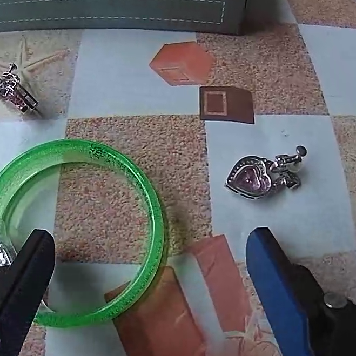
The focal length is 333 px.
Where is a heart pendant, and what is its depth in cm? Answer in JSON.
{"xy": [259, 178], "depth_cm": 12.8}
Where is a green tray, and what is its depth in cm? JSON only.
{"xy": [61, 12], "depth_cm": 17.0}
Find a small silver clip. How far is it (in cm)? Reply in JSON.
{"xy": [14, 92], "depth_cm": 14.6}
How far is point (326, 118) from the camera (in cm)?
14.5
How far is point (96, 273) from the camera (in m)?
0.12
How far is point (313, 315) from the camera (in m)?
0.07
